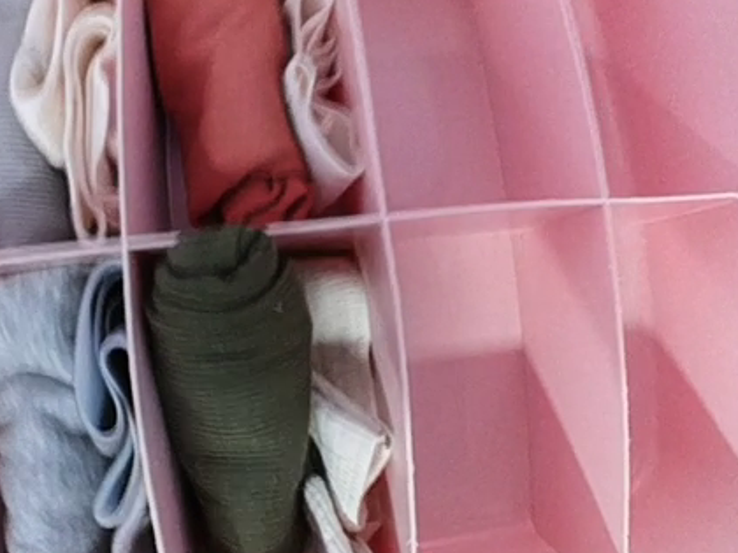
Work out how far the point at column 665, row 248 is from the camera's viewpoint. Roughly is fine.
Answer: Approximately 20 cm
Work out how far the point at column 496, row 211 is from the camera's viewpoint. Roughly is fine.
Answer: Approximately 14 cm
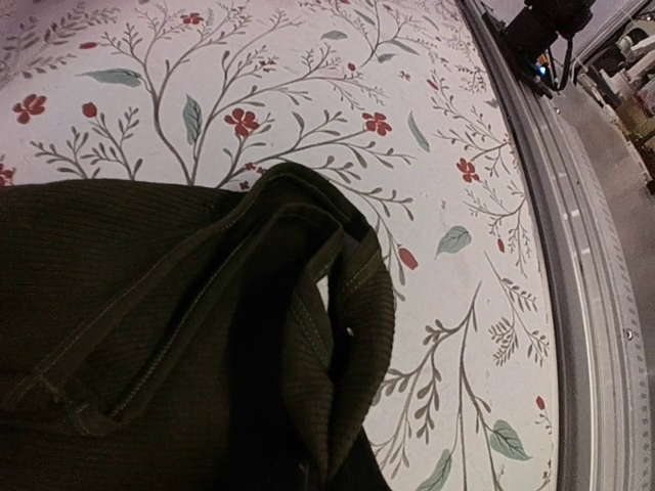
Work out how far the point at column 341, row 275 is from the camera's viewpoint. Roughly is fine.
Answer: Approximately 11 cm
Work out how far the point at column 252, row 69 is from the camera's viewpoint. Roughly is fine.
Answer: Approximately 16 cm
